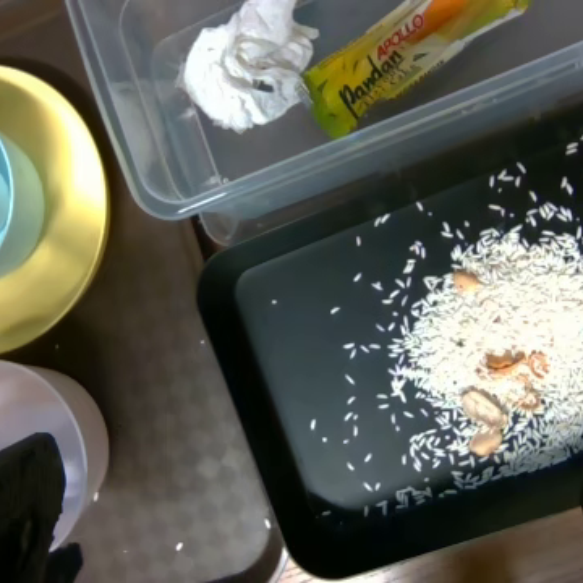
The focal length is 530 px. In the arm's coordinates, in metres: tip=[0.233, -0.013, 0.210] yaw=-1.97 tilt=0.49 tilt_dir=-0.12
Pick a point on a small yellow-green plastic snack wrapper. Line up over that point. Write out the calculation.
Small yellow-green plastic snack wrapper: pixel (410, 59)
Spot straight below the gripper: (371, 364)
Offset right in the picture ≈ 0.022 m
Offset up in the picture ≈ 0.170 m
Picture right, in the arm's axes = (cos(yaw), sin(yaw)) = (cos(-1.97), sin(-1.97)) = (-0.389, -0.921)
Picture up, in the arm's axes = (-sin(yaw), cos(yaw)) = (0.921, -0.389)
Move = offset right · picture right + offset up · picture up = 0.022 · (-0.389, -0.921) + 0.170 · (0.921, -0.389) = (0.148, -0.086) m
New position = tip + move = (0.233, -0.013) + (0.148, -0.086) = (0.381, -0.099) m
Length of the move = √(0.148² + (-0.086)²) = 0.171 m
Lined up to begin with (within 0.02 m)? 0.171 ≥ 0.02, so no
